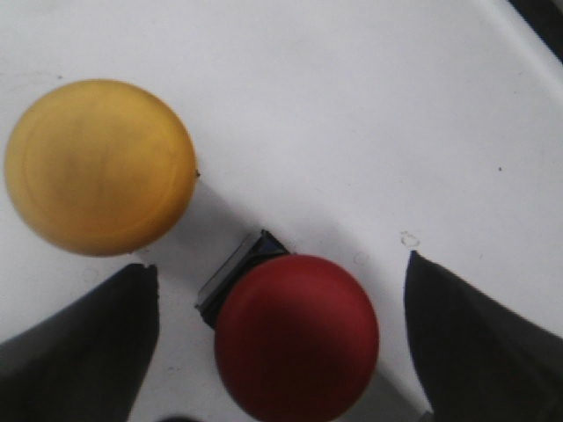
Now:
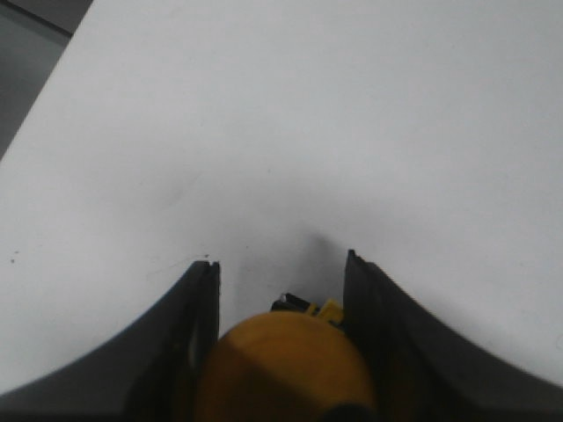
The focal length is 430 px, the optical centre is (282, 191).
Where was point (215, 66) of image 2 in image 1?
out of view
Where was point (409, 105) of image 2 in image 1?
[306, 14]
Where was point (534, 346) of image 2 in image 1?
[335, 252]
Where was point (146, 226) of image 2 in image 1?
[8, 22]
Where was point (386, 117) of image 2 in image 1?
[283, 16]
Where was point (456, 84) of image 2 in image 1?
[352, 14]
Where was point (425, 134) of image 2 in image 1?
[310, 45]
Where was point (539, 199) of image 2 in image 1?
[382, 135]
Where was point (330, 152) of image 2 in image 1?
[221, 26]
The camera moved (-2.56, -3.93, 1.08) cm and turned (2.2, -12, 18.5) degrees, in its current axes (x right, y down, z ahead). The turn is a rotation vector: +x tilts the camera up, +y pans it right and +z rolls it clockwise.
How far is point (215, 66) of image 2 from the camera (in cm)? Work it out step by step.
Match in image 1: out of view, so can't triangulate
Depth by eye ≈ 17.6 cm
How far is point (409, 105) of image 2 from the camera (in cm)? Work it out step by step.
Match in image 1: (306, 14)
Lens distortion: small
Without the rotation = (306, 14) rotated by (-2.2, 12, -18.5) degrees = (340, 17)
Disparity in y = 17 - 105 = -88 px
Pixels from centre = 17 - 191 = -174 px
Depth = (focal length * move down - pixels from centre * move ahead) / disparity = (430 * (-3.93) - (-174) * 1.08) / (-88) = (-1689.9 - (-187.92)) / (-88) = -1501.98 / (-88) = 17.1 cm
